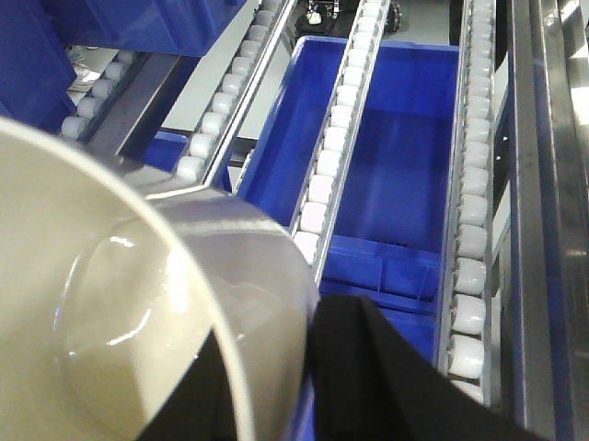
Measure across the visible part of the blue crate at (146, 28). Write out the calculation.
Physical span ~ 20.5 cm
Opposite edges: (55, 28), (225, 28)
Span in the image = 225 - 55 = 170 px
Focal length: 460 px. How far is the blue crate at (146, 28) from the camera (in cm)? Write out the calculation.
Distance = focal length * physical span / span in the image = 460 * 20.5 / 170 = 55.5 cm
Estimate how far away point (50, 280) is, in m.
0.149
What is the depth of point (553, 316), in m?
0.375
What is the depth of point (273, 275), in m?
0.099
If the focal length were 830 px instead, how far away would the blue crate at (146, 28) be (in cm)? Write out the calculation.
Distance = focal length * physical span / span in the image = 830 * 20.5 / 170 = 100.1 cm
